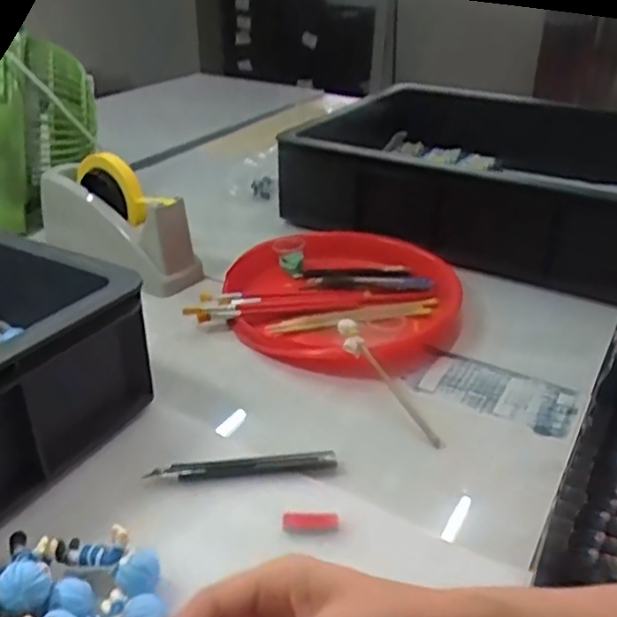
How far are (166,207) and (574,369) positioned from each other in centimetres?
45.8

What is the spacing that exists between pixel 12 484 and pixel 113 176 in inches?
16.47

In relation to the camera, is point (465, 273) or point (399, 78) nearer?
point (465, 273)

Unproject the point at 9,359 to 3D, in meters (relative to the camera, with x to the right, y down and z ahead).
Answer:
(-0.193, 0.033, 0.423)

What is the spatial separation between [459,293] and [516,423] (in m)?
0.17

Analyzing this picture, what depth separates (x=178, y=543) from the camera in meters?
0.43

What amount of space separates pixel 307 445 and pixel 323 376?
0.318ft

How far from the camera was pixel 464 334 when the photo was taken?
2.266ft

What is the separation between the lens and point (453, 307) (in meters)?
0.68

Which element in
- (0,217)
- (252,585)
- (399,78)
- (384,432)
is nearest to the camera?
(252,585)

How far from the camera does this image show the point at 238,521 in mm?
448

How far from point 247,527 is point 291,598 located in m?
0.17

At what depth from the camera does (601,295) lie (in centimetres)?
73.8

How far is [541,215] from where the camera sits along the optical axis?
70.7 cm

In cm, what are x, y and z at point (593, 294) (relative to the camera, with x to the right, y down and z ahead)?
(32.2, -1.5, 74.0)

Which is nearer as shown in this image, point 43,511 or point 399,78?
point 43,511

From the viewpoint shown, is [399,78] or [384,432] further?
[399,78]

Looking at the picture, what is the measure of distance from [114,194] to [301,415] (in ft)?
1.26

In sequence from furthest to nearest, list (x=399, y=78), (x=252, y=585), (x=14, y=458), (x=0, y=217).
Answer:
(x=399, y=78) > (x=0, y=217) > (x=14, y=458) > (x=252, y=585)

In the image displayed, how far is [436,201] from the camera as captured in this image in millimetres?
844

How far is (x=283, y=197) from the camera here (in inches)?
36.04

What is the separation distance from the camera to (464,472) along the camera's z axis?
0.50 metres

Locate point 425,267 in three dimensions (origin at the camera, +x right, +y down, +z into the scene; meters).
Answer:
(0.133, -0.047, 0.744)
